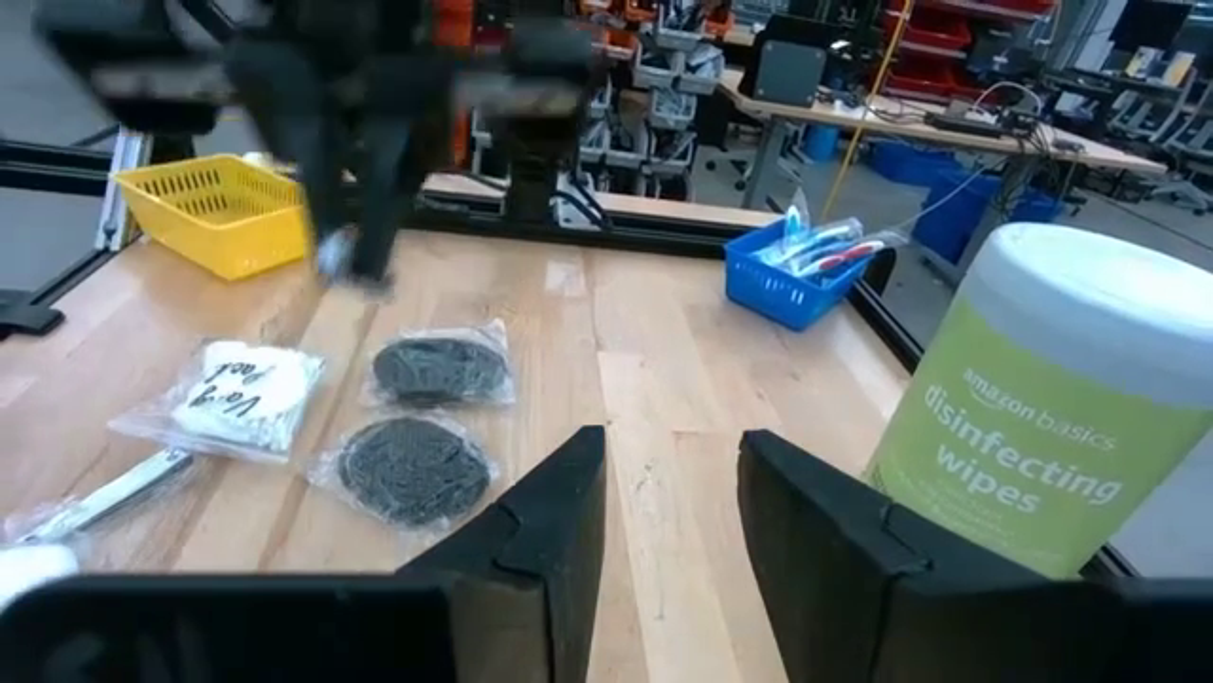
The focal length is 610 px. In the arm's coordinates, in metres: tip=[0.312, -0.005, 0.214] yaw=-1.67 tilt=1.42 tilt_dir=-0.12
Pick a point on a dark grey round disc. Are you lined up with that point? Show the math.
Dark grey round disc: pixel (410, 467)
Spot straight below the gripper: below the image
Error right in the image ≈ -0.109 m
Error up in the image ≈ 0.204 m
Image right, in the arm's axes = (cos(yaw), sin(yaw)) = (cos(-1.67), sin(-1.67)) = (-0.099, -0.995)
Image up, in the arm's axes = (-sin(yaw), cos(yaw)) = (0.995, -0.099)
Move = error right × image right + error up × image up = -0.109 × (-0.099, -0.995) + 0.204 × (0.995, -0.099) = (0.214, 0.088) m
Goal = tip + move = (0.312, -0.005) + (0.214, 0.088) = (0.526, 0.083) m
Length of the move = √(0.214² + 0.088²) = 0.231 m
Lined up (within 0.02 m)? 0.231 ≥ 0.02, so no
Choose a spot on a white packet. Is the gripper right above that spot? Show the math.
White packet: pixel (230, 410)
Spot straight below the gripper: below the image
Error right in the image ≈ -0.221 m
Error up in the image ≈ 0.215 m
Image right, in the arm's axes = (cos(yaw), sin(yaw)) = (cos(-1.67), sin(-1.67)) = (-0.099, -0.995)
Image up, in the arm's axes = (-sin(yaw), cos(yaw)) = (0.995, -0.099)
Move = error right × image right + error up × image up = -0.221 × (-0.099, -0.995) + 0.215 × (0.995, -0.099) = (0.236, 0.199) m
Goal = tip + move = (0.312, -0.005) + (0.236, 0.199) = (0.548, 0.194) m
Length of the move = √(0.236² + 0.199²) = 0.309 m
Lined up (within 0.02 m)? 0.309 ≥ 0.02, so no
